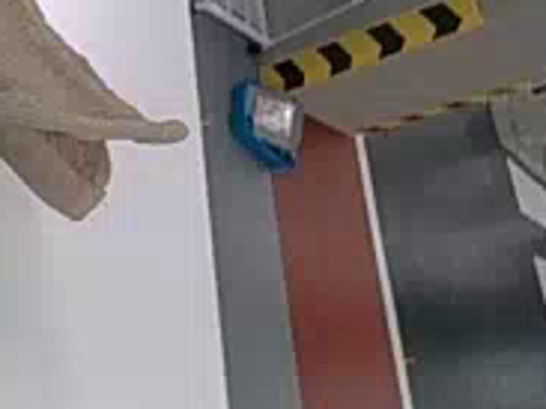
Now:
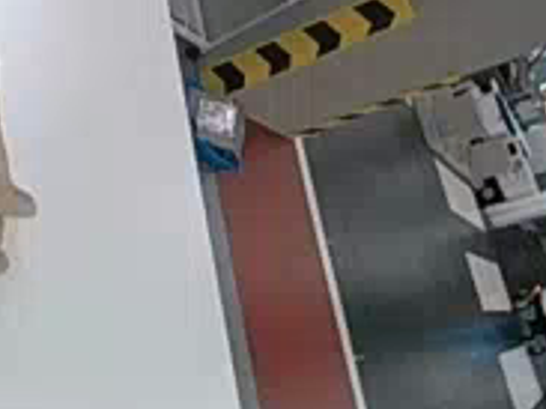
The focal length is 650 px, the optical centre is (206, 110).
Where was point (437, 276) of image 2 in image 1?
[500, 280]
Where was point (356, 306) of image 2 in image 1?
[410, 306]
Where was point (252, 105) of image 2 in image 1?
[311, 104]
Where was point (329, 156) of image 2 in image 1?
[391, 156]
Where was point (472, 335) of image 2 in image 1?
[536, 343]
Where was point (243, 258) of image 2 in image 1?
[294, 256]
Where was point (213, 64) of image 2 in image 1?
[273, 61]
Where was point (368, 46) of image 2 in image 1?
[433, 50]
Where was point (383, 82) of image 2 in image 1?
[448, 85]
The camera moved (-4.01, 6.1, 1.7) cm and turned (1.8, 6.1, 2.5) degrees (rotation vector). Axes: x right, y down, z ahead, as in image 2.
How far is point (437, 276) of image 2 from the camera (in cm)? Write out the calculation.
Same point in image 1: (500, 280)
Lens distortion: small
Corrected for the turn = (500, 280) rotated by (-1.8, -6.1, -2.5) degrees = (429, 283)
Disparity in x = 429 - 437 = -8 px, too small to triangulate
Depth ~ 474.7 cm
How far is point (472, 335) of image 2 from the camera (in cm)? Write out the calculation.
Same point in image 1: (536, 343)
Lens distortion: small
Corrected for the turn = (536, 343) rotated by (-1.8, -6.1, -2.5) degrees = (466, 342)
Disparity in y = 342 - 335 = 7 px, too small to triangulate
Depth ~ 506.2 cm
